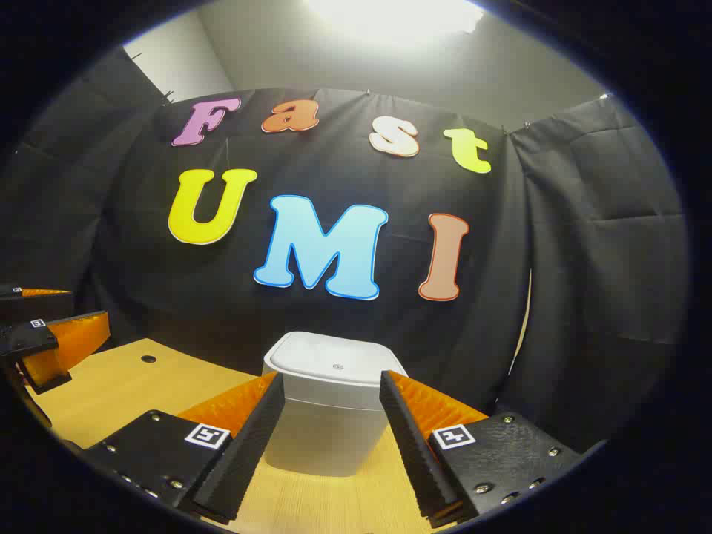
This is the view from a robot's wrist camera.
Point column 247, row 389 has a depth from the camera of 11 centimeters.
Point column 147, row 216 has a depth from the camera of 60 centimeters.
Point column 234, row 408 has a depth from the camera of 8 centimeters.
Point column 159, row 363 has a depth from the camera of 51 centimeters.
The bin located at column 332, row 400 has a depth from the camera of 26 centimeters.
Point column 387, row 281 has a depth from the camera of 70 centimeters.
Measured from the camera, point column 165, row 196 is 62 centimeters away.
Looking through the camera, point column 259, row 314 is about 66 centimeters away.
